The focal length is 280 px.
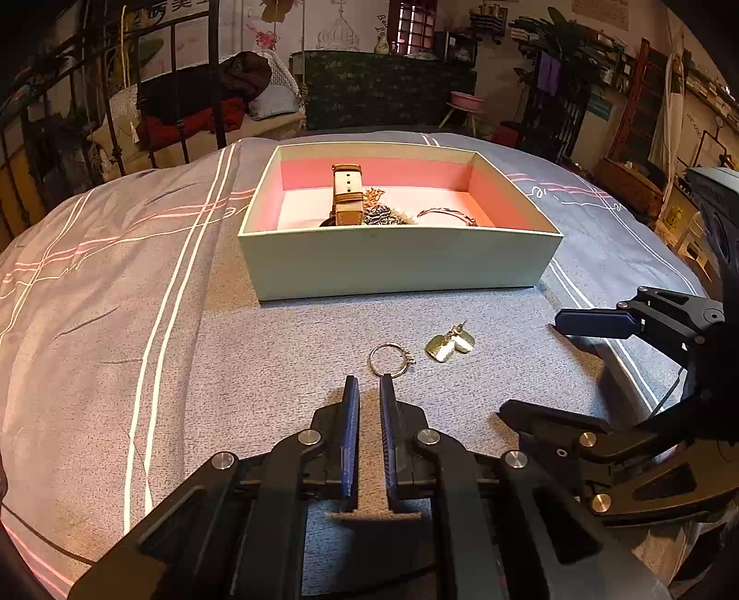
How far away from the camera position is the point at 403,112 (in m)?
2.210

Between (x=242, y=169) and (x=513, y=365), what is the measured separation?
360 millimetres

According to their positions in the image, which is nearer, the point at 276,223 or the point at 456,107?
the point at 276,223

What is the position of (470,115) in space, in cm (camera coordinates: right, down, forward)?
(101.7, -197.0, 221.7)

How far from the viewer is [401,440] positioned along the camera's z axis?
7.8 cm

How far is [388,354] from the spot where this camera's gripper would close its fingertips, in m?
0.021

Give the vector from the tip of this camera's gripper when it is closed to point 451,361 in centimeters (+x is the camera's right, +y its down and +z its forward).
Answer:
(4.3, -0.8, 1.2)

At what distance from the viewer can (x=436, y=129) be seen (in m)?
2.318

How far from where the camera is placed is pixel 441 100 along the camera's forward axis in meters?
2.244

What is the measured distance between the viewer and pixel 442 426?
0.119 metres

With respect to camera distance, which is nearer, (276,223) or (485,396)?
(485,396)

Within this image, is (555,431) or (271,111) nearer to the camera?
(555,431)

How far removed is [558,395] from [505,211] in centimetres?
16.1

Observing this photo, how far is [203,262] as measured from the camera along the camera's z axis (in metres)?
0.197

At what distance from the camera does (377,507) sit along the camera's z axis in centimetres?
9.2

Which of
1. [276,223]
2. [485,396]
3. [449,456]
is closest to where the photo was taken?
[449,456]

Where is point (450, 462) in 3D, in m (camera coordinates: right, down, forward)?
(0.021, 0.039, 0.064)

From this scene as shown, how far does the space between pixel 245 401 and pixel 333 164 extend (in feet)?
0.726

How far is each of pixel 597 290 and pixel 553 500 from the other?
0.757ft

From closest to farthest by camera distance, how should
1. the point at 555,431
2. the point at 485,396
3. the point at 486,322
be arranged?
the point at 555,431 → the point at 485,396 → the point at 486,322

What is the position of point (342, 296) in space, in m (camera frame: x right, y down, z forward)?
(-0.016, -0.009, 0.171)

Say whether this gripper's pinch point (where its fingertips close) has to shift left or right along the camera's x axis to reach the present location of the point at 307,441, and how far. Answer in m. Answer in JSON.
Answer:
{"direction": "left", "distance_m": 0.018}

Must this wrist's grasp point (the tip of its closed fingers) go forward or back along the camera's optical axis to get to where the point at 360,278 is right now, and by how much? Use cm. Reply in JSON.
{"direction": "forward", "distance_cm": 3.1}

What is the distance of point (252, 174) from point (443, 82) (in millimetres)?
2948

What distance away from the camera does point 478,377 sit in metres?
0.137

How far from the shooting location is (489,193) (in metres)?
0.237

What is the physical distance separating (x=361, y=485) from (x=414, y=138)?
468 mm
